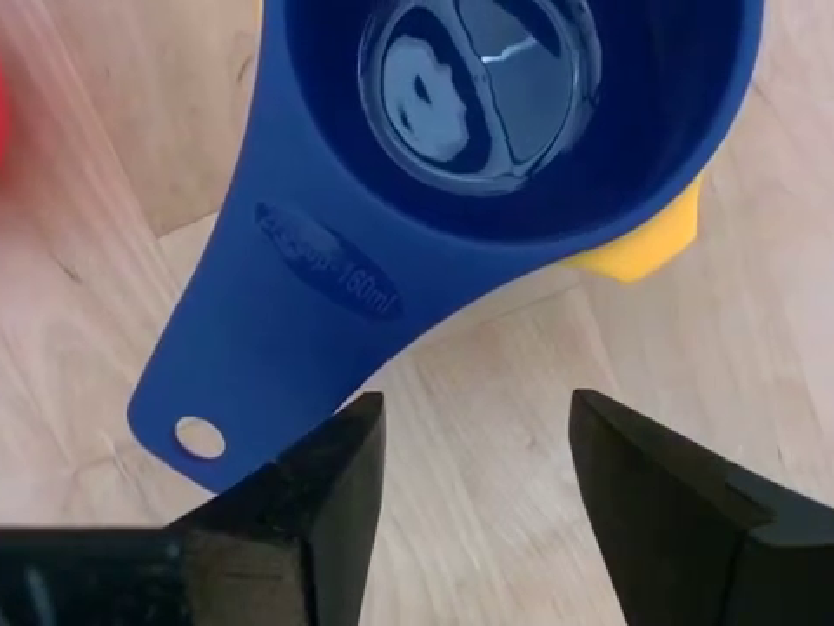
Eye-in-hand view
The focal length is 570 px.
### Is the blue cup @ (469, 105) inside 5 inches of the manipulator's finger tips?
Yes

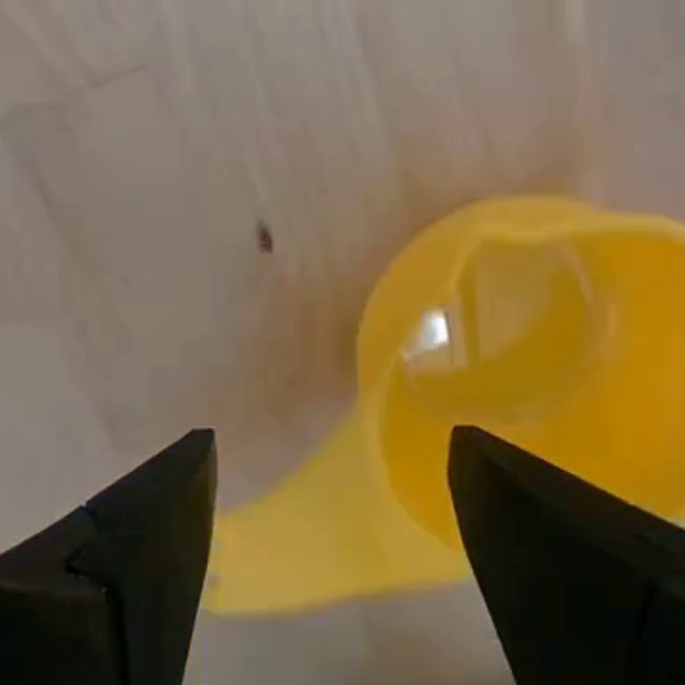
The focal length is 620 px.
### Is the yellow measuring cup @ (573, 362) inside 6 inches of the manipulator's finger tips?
Yes

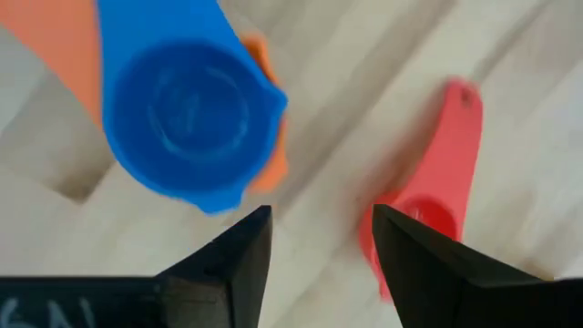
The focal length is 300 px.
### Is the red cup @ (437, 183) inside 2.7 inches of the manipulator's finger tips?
No

